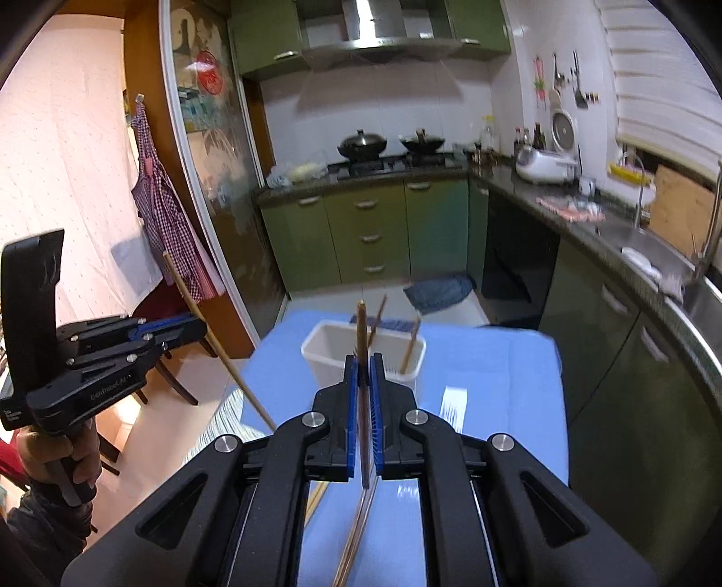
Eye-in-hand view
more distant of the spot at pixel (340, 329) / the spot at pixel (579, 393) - the spot at pixel (579, 393)
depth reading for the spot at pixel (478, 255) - 158 cm
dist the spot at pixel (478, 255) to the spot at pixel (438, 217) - 33 cm
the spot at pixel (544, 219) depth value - 79 cm
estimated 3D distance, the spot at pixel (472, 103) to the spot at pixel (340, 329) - 216 cm
